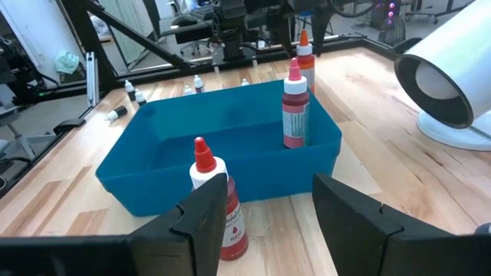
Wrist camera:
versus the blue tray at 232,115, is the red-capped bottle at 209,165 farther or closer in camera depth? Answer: closer
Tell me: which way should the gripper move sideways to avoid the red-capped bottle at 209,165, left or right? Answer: right
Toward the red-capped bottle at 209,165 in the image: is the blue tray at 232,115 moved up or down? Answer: down
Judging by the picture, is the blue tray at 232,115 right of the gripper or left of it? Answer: left
